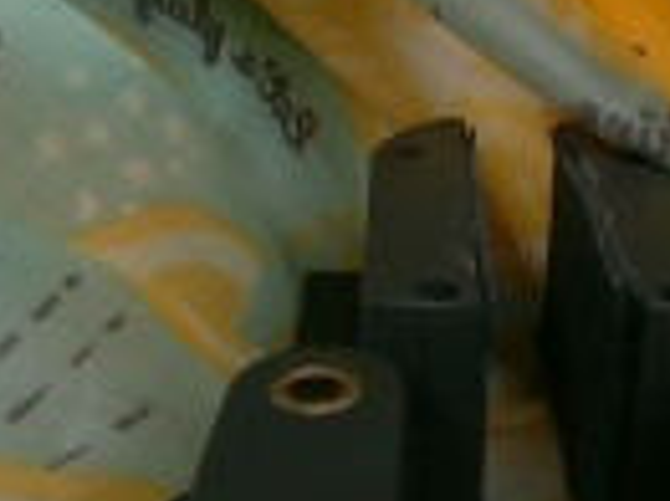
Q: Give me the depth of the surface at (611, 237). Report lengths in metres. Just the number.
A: 0.082
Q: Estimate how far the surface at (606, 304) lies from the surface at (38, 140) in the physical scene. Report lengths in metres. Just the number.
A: 0.047
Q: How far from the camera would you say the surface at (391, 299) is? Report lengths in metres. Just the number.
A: 0.076
